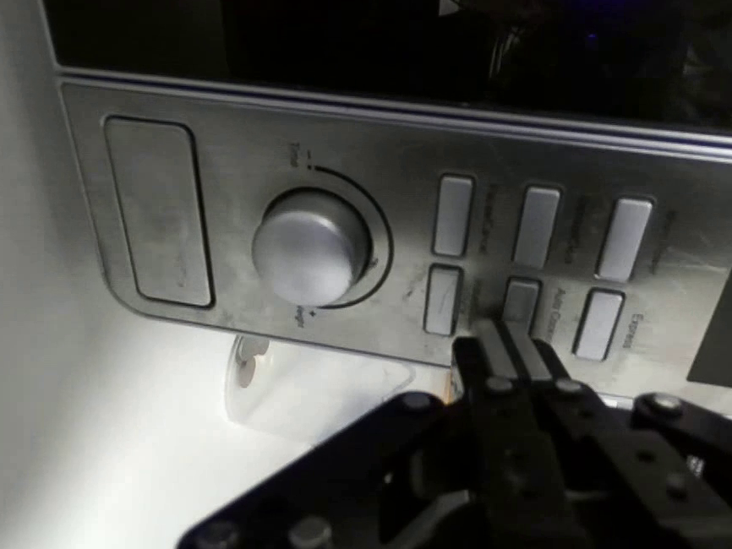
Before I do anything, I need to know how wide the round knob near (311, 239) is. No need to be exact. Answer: Maybe 3 cm.
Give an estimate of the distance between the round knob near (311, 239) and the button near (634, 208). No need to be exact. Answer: Estimated: 8 cm.
